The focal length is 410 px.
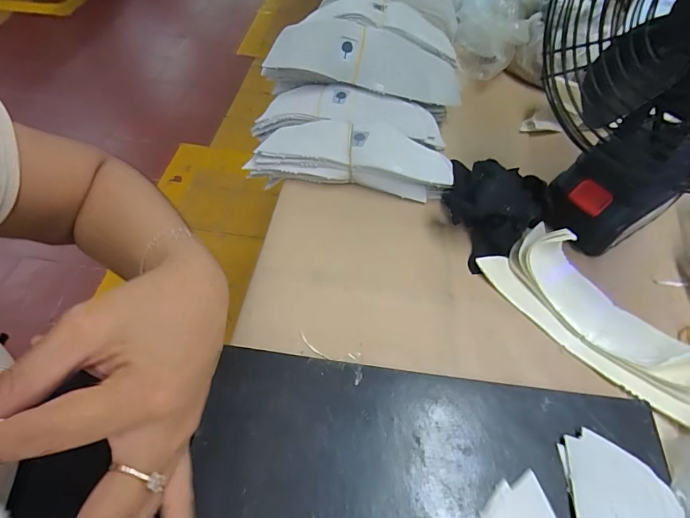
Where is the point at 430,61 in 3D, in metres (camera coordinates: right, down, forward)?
(0.089, -0.208, 0.430)

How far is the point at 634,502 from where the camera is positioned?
0.246 m

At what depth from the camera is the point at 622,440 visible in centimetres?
27.3

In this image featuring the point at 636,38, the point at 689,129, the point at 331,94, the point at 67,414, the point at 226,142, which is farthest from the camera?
the point at 226,142

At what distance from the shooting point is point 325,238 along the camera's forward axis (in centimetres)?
39.4

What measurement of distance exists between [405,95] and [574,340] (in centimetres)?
29.0

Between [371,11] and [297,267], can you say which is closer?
[297,267]

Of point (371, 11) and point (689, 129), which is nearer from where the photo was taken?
point (689, 129)

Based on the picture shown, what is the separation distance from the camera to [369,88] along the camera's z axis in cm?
43.9

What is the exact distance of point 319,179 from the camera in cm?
42.3

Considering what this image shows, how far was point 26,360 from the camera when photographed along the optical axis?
0.153m

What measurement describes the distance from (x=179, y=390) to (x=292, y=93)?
0.390m

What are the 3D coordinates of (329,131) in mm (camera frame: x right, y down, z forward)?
(-16, -130, 415)

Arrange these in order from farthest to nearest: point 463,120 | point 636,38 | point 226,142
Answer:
point 226,142 → point 463,120 → point 636,38

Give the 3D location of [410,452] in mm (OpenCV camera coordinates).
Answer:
(42, 126, 266)

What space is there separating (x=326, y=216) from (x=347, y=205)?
0.026 metres

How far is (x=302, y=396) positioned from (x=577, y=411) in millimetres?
190

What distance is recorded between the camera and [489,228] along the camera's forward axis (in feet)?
1.213

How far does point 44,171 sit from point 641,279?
1.637 feet

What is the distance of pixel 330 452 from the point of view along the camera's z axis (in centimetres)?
26.5

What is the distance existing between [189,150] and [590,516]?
1.580 m

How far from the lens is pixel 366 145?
0.404 metres

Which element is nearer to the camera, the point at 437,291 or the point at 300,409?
the point at 300,409
